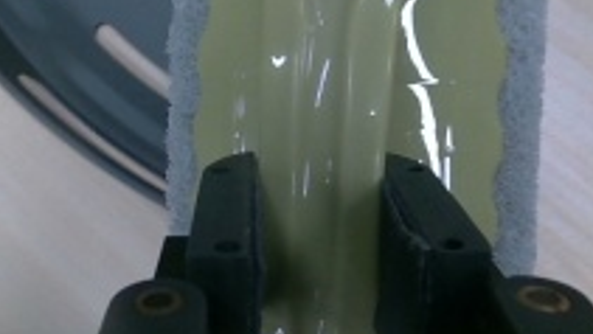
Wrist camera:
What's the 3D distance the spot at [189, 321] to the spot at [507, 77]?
approx. 8.8 centimetres
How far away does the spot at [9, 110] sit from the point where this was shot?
approx. 24.3 centimetres
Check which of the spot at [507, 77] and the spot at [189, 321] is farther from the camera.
the spot at [507, 77]
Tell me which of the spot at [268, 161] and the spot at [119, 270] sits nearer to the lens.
the spot at [268, 161]
